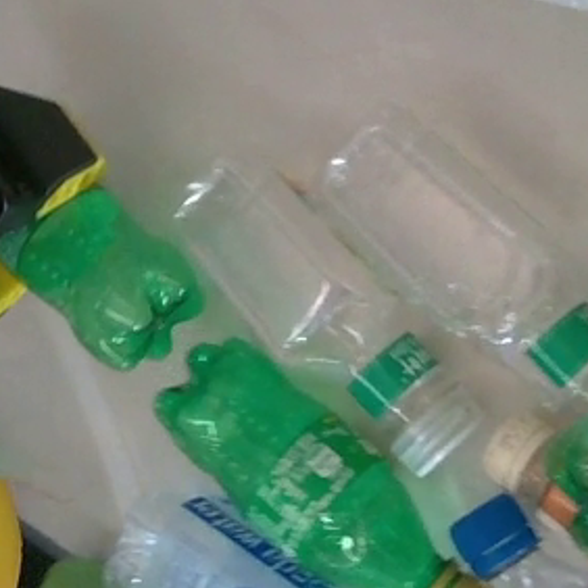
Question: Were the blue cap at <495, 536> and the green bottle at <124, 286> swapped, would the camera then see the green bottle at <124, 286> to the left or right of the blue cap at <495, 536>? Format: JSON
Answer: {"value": "right"}

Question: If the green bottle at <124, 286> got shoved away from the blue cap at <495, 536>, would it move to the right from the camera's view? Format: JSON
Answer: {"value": "no"}

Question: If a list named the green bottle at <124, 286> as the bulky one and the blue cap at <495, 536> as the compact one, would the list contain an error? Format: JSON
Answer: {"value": "no"}

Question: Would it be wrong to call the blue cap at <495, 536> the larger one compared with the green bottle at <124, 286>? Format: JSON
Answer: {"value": "yes"}

